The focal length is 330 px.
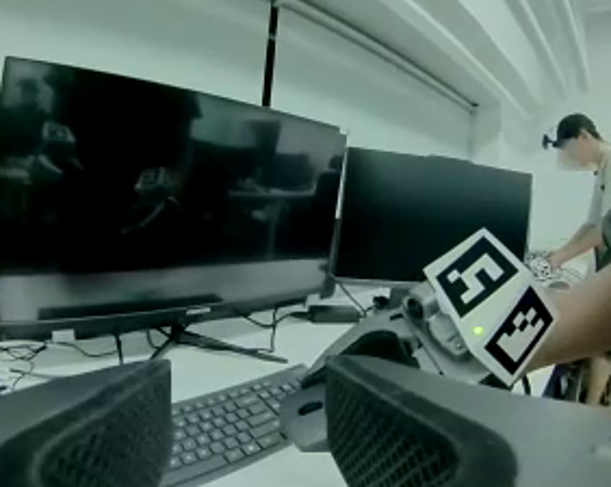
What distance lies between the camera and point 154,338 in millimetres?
587

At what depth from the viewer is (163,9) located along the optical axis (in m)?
0.72

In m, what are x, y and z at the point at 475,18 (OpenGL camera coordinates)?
(0.891, 1.088, -1.341)

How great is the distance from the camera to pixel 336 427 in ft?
0.38

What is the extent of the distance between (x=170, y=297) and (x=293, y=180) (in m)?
0.31

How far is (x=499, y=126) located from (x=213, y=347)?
7.582 ft

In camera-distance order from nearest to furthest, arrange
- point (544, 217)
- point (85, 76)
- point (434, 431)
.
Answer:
point (434, 431) < point (85, 76) < point (544, 217)

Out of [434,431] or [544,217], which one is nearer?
[434,431]

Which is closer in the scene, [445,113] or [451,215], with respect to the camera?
[451,215]

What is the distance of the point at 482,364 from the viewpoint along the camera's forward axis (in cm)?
22.0

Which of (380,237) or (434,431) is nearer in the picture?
(434,431)

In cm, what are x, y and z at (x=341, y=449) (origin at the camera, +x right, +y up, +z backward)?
(1.4, -7.6, -11.3)

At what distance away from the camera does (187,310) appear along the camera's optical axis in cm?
52.1

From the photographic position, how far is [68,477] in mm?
66

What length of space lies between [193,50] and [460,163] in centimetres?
79.9

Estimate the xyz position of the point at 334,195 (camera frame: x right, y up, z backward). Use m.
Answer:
(0.064, 0.101, -0.695)

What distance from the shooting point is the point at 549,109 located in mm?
2491

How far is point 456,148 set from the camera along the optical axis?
203.3 centimetres

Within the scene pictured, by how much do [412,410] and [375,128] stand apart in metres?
1.49

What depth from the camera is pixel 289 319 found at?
0.82 meters

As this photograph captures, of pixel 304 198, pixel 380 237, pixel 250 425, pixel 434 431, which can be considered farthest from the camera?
pixel 380 237

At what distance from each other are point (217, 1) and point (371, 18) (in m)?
0.64

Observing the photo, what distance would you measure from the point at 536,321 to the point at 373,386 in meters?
0.18
